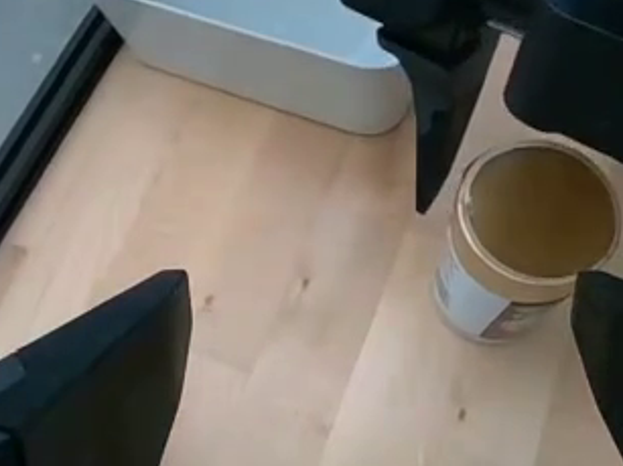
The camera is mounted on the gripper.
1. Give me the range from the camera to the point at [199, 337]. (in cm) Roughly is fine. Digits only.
34
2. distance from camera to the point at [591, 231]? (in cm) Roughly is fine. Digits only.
23
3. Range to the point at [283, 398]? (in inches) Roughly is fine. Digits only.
13
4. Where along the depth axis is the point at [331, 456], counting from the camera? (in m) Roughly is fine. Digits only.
0.32
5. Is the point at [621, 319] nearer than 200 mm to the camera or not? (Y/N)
Y
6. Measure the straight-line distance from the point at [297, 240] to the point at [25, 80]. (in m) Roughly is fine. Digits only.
1.26
